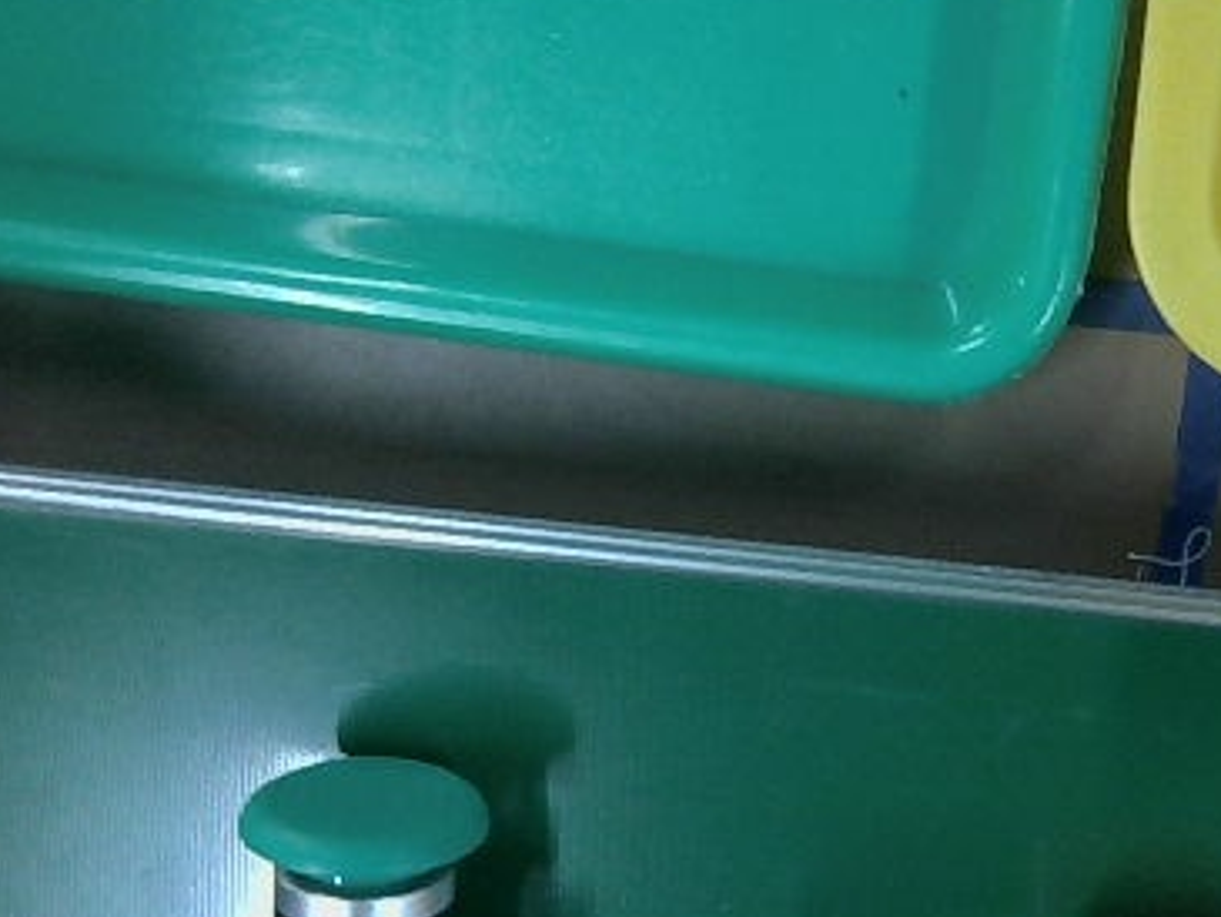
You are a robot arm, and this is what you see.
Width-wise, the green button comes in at 0.04 meters.
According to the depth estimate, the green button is 0.24 meters from the camera.
